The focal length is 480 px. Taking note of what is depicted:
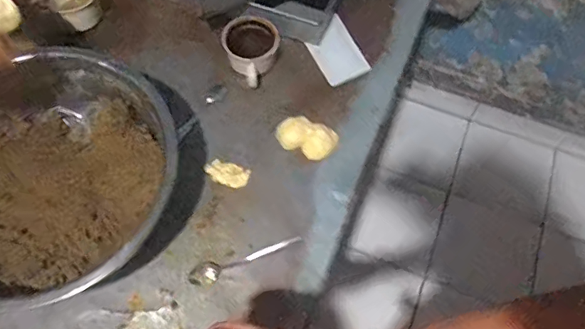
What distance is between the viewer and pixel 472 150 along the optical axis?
1.747 metres

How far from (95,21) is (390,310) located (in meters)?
1.023

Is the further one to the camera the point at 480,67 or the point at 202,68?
the point at 480,67

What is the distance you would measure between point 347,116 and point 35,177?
48.3 cm

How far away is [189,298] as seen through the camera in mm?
649

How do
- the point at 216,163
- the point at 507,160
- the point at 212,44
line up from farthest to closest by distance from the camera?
the point at 507,160 → the point at 212,44 → the point at 216,163

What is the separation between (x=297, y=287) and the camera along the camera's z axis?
669mm

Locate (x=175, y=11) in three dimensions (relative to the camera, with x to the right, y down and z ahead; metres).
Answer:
(-0.207, -0.271, 0.850)

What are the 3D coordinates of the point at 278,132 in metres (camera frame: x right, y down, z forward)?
(-0.022, -0.049, 0.750)

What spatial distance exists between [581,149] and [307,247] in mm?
1282

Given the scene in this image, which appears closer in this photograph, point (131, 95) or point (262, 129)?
point (131, 95)

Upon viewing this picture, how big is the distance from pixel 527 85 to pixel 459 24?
302 mm

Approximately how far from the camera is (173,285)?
654 millimetres

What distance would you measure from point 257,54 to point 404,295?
0.856m

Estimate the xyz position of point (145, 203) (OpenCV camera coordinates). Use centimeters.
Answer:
(-19.8, 5.2, 64.6)

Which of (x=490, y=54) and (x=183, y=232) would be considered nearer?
(x=183, y=232)

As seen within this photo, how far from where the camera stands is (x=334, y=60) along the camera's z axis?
0.838 metres

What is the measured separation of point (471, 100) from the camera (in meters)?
1.608

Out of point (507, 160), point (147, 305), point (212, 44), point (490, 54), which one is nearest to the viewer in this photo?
point (147, 305)

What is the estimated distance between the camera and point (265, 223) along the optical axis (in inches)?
27.89

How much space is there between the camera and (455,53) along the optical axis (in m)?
1.484

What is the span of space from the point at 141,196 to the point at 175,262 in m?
0.102

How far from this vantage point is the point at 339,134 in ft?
2.502
